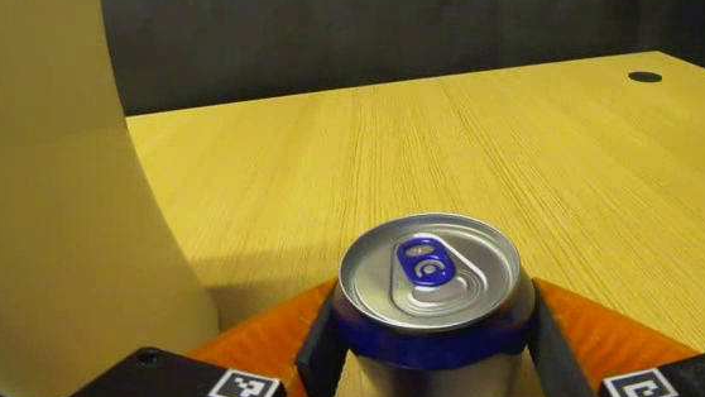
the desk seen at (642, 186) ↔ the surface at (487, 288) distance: 26 centimetres
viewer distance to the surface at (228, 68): 66 centimetres
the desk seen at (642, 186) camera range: 27 centimetres
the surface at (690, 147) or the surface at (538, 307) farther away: The surface at (690, 147)
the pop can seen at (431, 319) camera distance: 11 centimetres
